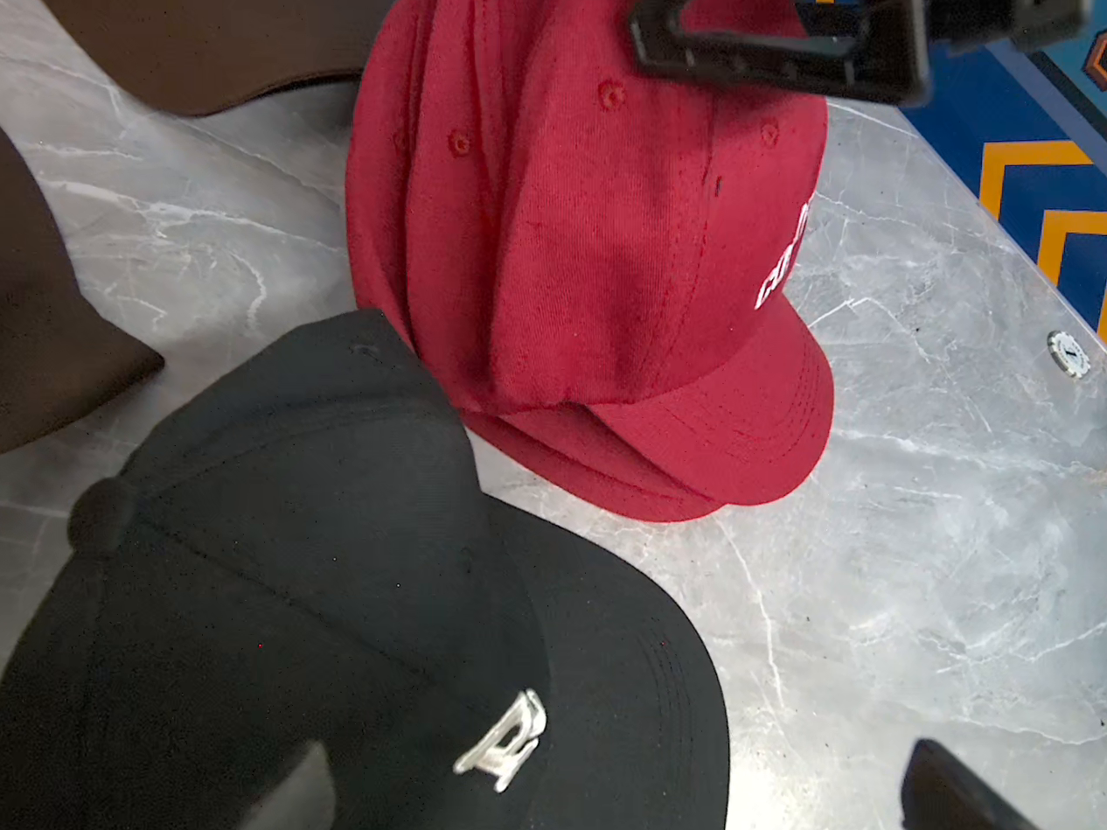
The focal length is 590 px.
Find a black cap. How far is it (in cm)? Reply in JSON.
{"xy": [301, 590], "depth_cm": 13.0}
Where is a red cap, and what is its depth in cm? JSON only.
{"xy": [662, 178], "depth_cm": 17.3}
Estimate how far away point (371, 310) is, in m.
0.195
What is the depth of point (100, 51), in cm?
27.1
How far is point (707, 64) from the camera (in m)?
0.154
